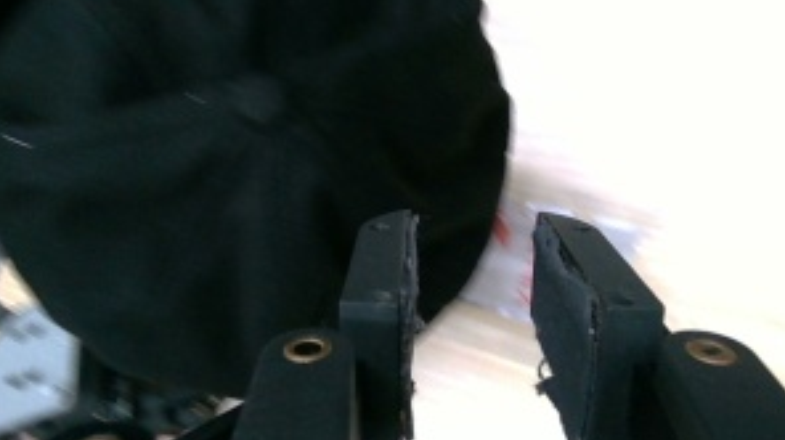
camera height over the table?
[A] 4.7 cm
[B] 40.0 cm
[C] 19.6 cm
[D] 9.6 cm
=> B
